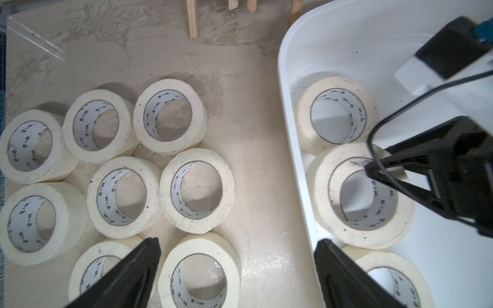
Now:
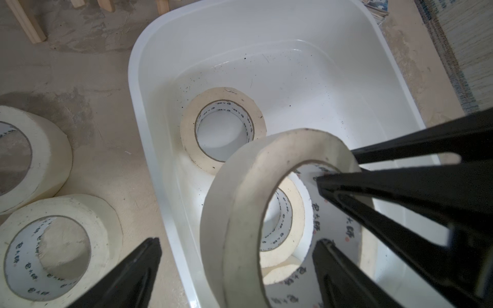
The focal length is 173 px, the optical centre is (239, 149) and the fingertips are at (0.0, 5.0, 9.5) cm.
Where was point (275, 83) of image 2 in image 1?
[388, 77]
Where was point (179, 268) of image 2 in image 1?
[306, 213]
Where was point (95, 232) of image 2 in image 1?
[226, 179]
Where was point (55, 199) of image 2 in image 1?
[203, 149]
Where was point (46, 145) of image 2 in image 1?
[201, 110]
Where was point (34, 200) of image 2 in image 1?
[190, 148]
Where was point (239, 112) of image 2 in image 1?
[350, 102]
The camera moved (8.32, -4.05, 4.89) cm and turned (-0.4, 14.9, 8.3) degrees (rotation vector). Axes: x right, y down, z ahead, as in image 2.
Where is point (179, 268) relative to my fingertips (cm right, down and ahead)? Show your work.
In image 1: (306, 213)
Lens distortion: small
Without the rotation = (306, 213) rotated by (0.4, -14.9, -8.3) degrees = (266, 201)
Shift in x = 266 − 179 = 87 px
Pixels from centre = 266 − 239 = 27 px
Depth = (focal length × move right − pixels from centre × move ahead) ÷ shift = (173 × 8.32 − 27 × 4.89) ÷ 87 = (1439.36 − 132.03) ÷ 87 = 1307.33 ÷ 87 = 15.0 cm
Right of the camera ≈ -5.3 cm
Down from the camera ≈ 9.7 cm
Offset = (right, down, depth) − fingertips = (-5.3, 9.7, 15.0) − (0.0, 5.0, 9.5) = (-5.3, 4.7, 5.5) cm
Would the fingertips close on that exact spot? no
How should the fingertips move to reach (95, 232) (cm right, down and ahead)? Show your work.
In image 1: (226, 179)
Lens distortion: small
Without the rotation = (226, 179) rotated by (0.4, -14.9, -8.3) degrees = (184, 184)
Shift in x = 184 − 95 = 89 px
Pixels from centre = 184 − 239 = -55 px
Depth = (focal length × move right − pixels from centre × move ahead) ÷ shift = (173 × 8.32 − (-55) × 4.89) ÷ 89 = (1439.36 − (-268.95)) ÷ 89 = 1708.31 ÷ 89 = 19.2 cm
Right of the camera ≈ -16.0 cm
Down from the camera ≈ 8.6 cm
Offset = (right, down, depth) − fingertips = (-16.0, 8.6, 19.2) − (0.0, 5.0, 9.5) = (-16.0, 3.6, 9.7) cm
Would the fingertips close on that exact spot? no
